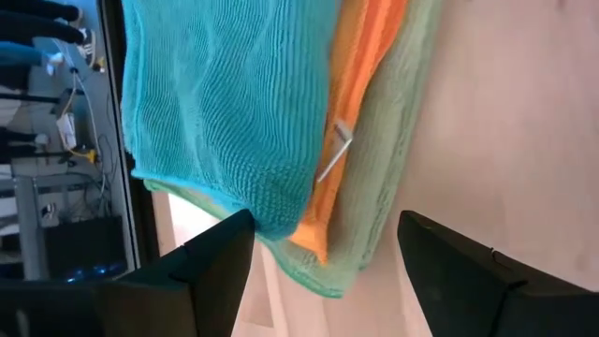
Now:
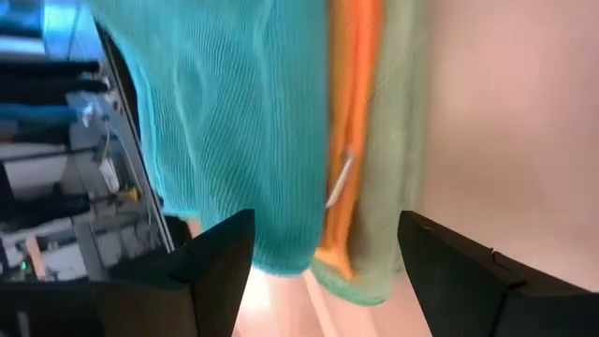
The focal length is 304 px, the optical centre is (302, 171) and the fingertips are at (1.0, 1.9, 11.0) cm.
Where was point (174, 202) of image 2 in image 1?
[147, 164]
